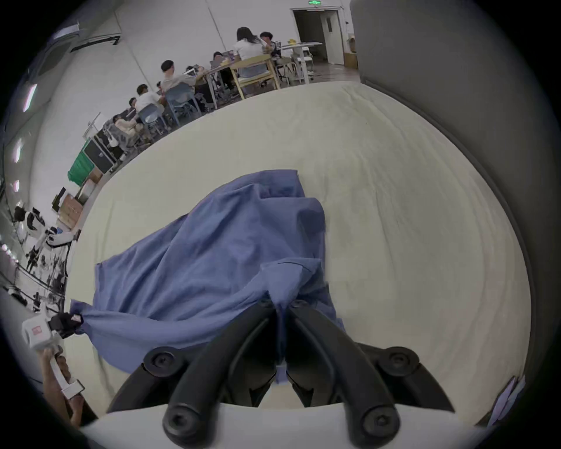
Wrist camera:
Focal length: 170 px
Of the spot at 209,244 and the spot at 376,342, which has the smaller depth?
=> The spot at 376,342.
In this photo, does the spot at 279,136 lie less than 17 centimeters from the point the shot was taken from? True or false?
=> False.
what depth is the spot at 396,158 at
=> 27.1 centimeters.
